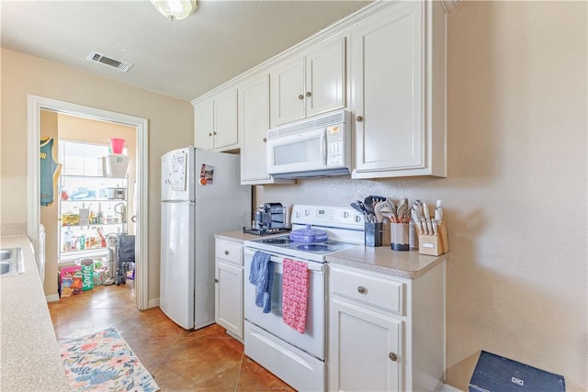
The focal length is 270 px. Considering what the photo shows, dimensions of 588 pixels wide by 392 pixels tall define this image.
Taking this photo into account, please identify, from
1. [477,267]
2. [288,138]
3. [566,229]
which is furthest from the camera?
[288,138]

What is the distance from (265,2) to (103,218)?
4.30 metres

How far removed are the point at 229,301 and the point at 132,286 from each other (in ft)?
7.41

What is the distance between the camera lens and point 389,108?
1613 mm

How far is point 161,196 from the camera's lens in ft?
9.85

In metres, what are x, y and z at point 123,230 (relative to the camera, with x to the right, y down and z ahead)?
(-2.92, 0.60, 4.60)

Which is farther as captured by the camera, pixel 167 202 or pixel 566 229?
pixel 167 202

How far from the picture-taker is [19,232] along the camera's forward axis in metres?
2.29

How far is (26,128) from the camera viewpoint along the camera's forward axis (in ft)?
7.59

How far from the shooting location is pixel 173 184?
2.61 m

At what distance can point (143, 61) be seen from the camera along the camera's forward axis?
238cm

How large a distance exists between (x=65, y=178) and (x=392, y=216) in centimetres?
479

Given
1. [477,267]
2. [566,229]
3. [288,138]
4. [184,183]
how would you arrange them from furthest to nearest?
[184,183] > [288,138] > [477,267] > [566,229]

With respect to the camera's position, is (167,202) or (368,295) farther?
(167,202)

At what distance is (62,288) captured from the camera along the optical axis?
10.8 feet

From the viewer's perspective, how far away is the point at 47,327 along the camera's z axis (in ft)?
2.42

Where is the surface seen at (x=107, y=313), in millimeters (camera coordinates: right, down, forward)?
(-1976, 1243, 2840)

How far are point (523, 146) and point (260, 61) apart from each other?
6.68ft

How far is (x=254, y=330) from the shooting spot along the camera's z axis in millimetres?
1965

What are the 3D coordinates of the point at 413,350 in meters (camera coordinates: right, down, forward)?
(0.56, 0.72, 1.25)

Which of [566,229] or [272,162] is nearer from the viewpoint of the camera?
[566,229]

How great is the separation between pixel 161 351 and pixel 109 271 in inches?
93.0

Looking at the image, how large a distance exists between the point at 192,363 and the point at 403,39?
260cm
